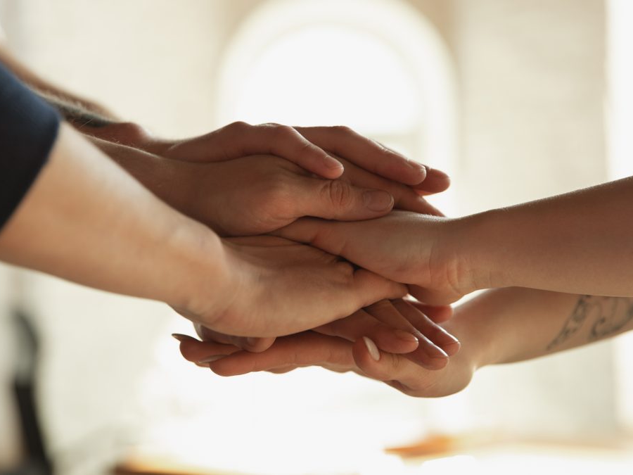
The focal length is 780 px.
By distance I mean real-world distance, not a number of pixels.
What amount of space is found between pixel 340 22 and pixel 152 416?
7.68 ft

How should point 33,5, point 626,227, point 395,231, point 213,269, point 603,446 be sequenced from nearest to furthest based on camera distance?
point 213,269 < point 626,227 < point 395,231 < point 603,446 < point 33,5

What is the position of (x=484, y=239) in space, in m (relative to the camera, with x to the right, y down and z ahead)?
(0.23, 0.00, 1.05)

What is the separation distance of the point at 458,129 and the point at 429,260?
3.23 m

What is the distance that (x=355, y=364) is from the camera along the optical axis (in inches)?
43.6

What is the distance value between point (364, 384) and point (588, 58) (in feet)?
6.75

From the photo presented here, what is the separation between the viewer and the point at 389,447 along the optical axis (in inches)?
100

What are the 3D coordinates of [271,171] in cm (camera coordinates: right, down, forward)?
(-6, -9, 110)

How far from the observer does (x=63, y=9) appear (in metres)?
4.14

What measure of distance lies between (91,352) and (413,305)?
10.9 feet

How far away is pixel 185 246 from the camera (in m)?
0.74

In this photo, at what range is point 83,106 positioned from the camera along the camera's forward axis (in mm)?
1436

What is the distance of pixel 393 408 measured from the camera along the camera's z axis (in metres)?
4.23

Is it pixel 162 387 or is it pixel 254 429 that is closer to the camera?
pixel 254 429

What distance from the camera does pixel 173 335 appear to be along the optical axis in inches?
43.0

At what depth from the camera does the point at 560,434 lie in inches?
147

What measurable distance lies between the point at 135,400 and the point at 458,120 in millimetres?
2292

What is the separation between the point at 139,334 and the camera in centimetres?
418

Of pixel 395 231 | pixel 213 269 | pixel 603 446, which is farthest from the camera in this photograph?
pixel 603 446

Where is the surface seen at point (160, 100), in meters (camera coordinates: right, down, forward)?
(-0.84, -0.73, 4.18)

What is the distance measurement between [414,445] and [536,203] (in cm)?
165

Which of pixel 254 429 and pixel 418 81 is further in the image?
pixel 418 81

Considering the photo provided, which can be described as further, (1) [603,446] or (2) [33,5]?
(2) [33,5]
